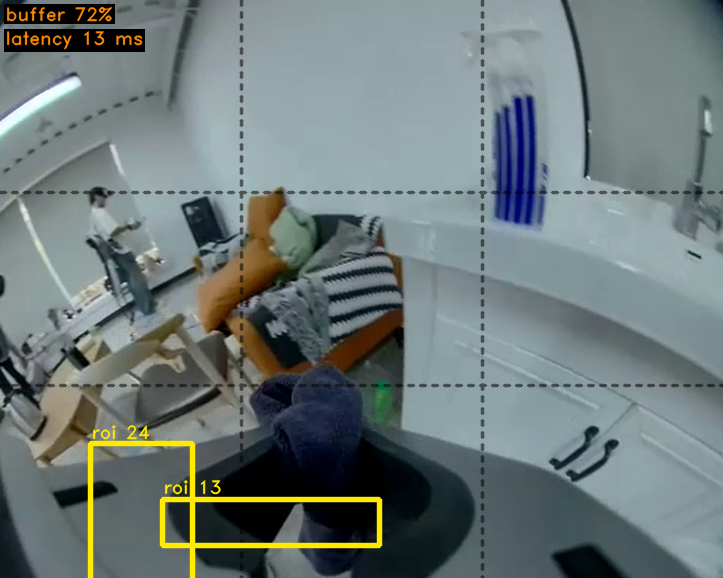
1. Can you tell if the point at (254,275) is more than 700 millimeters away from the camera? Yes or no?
Yes.
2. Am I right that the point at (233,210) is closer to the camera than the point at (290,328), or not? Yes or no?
No.
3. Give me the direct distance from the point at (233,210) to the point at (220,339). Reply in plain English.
The actual distance between the point at (233,210) and the point at (220,339) is close to 1902 millimeters.
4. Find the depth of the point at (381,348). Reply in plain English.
Seen from the camera, the point at (381,348) lies at a depth of 1149 millimeters.
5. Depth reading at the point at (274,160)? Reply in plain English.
The image puts the point at (274,160) at a depth of 1194 millimeters.
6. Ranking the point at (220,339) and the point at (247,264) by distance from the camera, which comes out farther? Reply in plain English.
For the point at (220,339) versus the point at (247,264), the deeper object is the point at (247,264).
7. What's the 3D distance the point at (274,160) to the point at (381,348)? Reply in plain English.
The vector from the point at (274,160) to the point at (381,348) has a length of 1272 millimeters.
